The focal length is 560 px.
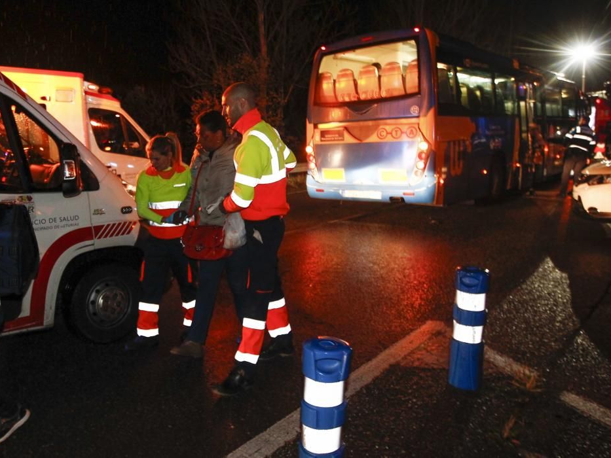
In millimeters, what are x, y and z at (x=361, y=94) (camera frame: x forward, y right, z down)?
(9734, 982, -2350)

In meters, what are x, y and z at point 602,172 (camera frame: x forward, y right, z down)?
(7.85, 4.15, -0.79)

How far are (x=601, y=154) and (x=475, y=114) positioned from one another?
6.64 meters

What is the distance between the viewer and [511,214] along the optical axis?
1055 cm

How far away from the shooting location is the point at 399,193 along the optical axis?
30.9 ft

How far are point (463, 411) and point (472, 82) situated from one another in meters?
8.25

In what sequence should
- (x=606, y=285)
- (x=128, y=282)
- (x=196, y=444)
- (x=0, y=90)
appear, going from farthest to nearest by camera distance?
(x=606, y=285), (x=128, y=282), (x=0, y=90), (x=196, y=444)

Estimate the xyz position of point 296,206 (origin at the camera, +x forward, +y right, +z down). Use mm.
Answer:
(11991, -184, -487)

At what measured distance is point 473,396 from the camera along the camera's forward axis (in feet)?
12.1

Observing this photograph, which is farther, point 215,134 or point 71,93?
point 71,93

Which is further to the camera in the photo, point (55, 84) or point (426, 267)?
point (55, 84)

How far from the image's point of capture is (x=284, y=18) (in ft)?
58.8

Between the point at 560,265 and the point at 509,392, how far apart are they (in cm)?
370

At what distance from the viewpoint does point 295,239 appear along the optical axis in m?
8.58

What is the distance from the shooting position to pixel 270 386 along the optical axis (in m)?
3.84

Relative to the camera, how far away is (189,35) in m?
18.4

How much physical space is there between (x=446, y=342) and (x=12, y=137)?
366 cm

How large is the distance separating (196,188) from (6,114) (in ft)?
4.57

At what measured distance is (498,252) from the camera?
7630mm

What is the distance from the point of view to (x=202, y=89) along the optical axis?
19448 millimetres

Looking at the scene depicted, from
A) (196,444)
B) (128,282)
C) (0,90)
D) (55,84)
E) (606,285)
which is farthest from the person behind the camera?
(55,84)

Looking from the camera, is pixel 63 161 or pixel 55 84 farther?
pixel 55 84

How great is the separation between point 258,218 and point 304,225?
604cm
